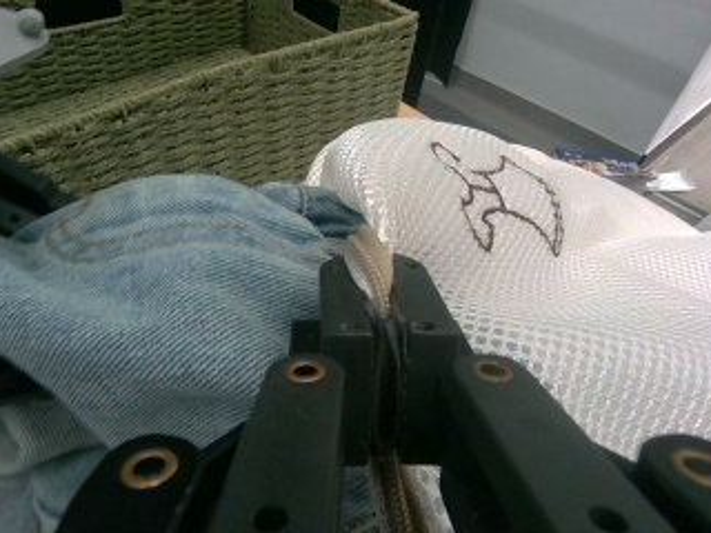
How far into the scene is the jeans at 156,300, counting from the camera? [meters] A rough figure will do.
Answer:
0.12 meters
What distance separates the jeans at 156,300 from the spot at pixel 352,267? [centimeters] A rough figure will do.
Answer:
5 centimeters
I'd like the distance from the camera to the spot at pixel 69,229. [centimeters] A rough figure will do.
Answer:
13 centimeters
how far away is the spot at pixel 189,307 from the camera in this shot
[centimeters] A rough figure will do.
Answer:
11 centimeters
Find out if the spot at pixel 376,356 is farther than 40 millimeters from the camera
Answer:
Yep
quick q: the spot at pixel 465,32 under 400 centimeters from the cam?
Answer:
Yep
